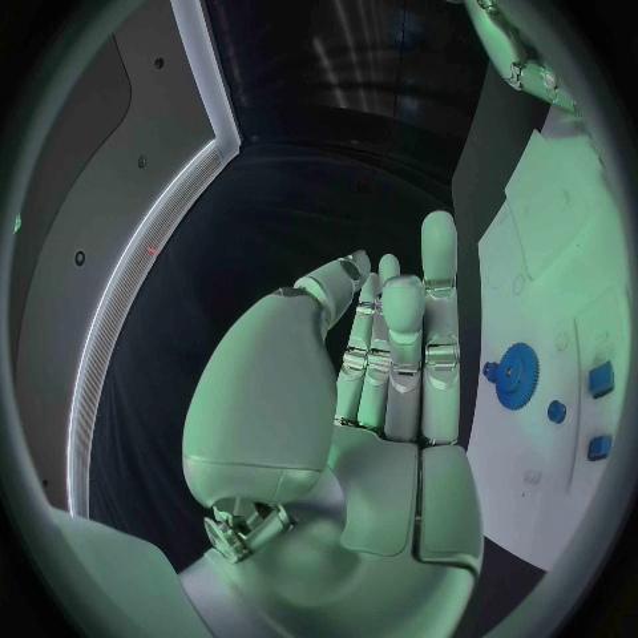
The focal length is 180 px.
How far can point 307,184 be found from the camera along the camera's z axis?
85.9cm

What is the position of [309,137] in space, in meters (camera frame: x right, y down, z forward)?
(-0.091, -1.002, 1.003)

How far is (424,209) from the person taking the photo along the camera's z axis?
2.365ft

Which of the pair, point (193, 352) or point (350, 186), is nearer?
point (193, 352)

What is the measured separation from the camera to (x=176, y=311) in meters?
0.728

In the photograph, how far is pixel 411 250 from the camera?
0.655 metres

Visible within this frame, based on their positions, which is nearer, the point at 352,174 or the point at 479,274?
the point at 479,274

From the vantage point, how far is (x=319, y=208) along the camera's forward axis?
2.584 feet

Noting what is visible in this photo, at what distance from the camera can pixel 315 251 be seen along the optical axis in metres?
0.713

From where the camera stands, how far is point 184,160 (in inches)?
33.46

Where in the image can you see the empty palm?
[386,400]

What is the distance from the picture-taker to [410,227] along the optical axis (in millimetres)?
691

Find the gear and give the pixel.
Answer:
(517,363)

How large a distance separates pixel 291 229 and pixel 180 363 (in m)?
0.692

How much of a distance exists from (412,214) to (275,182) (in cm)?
74.2

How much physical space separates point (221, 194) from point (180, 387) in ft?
3.130

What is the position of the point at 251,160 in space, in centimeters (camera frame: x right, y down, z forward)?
(-50.5, -92.2, 105.6)

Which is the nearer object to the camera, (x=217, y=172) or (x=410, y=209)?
(x=410, y=209)

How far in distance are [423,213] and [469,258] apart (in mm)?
486
